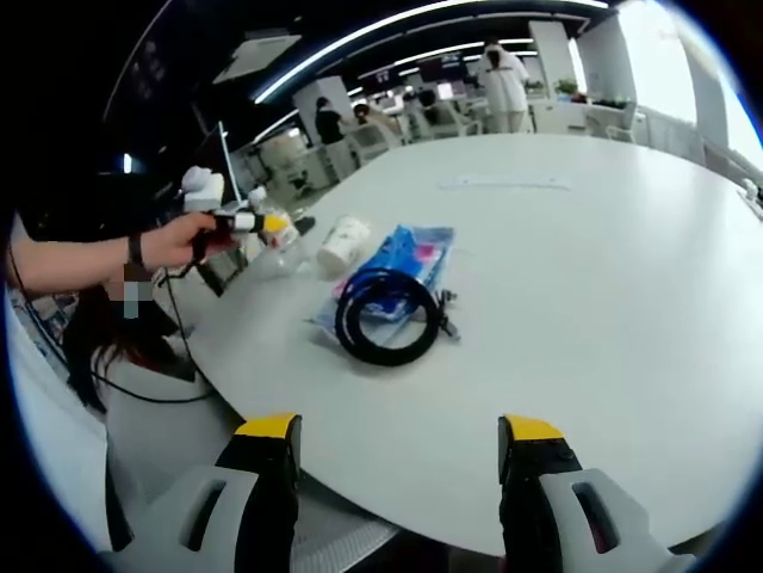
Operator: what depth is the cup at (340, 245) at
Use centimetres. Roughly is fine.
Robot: 38 centimetres
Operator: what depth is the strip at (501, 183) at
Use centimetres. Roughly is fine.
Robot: 47 centimetres
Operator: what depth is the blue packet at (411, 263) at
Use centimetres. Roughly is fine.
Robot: 32 centimetres
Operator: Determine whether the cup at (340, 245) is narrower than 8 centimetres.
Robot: yes
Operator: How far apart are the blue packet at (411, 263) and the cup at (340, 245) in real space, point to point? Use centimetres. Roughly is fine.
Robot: 12 centimetres
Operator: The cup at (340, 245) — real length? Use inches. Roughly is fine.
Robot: 4 inches
